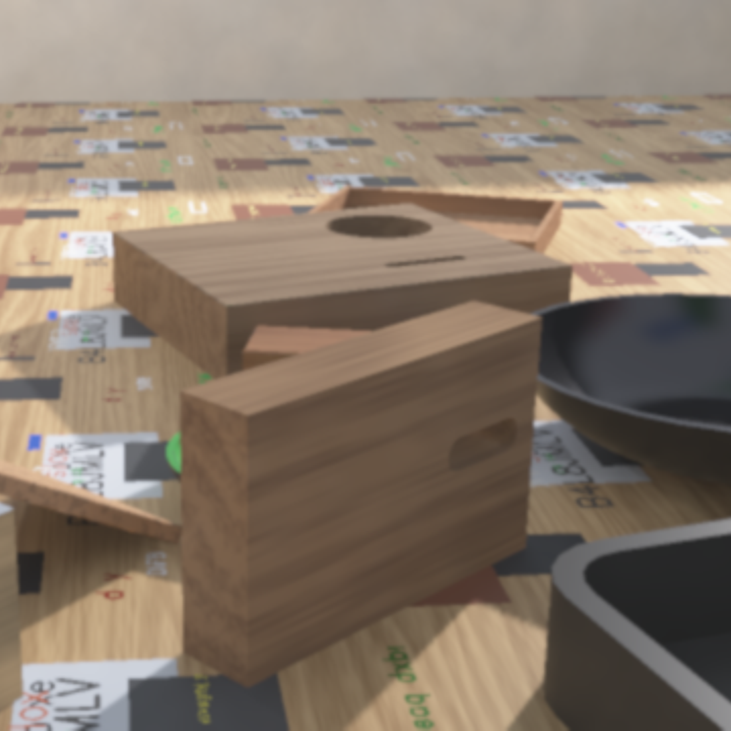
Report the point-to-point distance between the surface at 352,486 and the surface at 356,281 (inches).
9.5 inches.
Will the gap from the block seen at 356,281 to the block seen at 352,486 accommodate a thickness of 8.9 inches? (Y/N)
N.
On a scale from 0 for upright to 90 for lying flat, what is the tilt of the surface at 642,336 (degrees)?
44°.
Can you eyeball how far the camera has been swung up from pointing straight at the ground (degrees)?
72°.
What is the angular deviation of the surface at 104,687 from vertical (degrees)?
90°.
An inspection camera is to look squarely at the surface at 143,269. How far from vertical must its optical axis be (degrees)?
90°.
